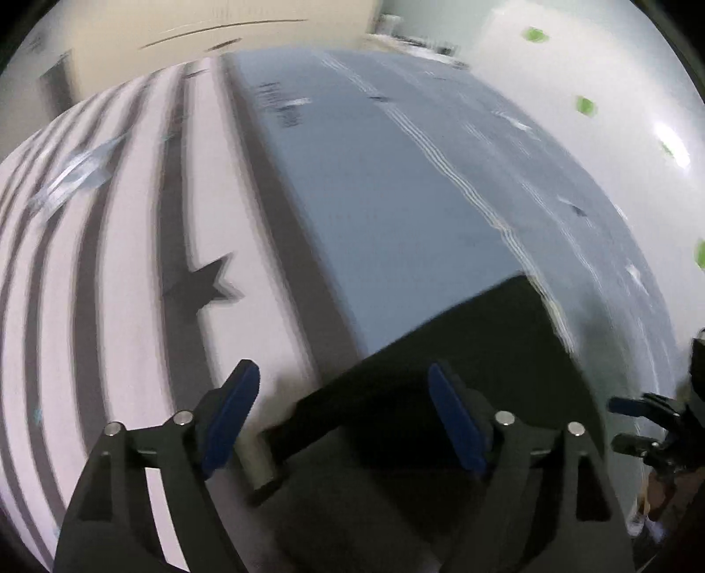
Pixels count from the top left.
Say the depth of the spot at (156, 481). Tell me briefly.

I'd estimate 15.1 cm.

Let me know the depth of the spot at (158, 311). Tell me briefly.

The spot at (158, 311) sits about 22.3 cm away.

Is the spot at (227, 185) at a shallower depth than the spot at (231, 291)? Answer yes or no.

No.

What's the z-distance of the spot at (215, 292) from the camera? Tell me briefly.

Estimated at 24.2 cm.

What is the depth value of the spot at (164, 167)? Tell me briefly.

About 30.6 cm from the camera.

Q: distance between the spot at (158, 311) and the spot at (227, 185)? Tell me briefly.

~17.9 cm

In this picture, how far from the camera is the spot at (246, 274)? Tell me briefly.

25.7 cm.

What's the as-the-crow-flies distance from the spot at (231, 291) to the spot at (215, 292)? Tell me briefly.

~1.6 cm

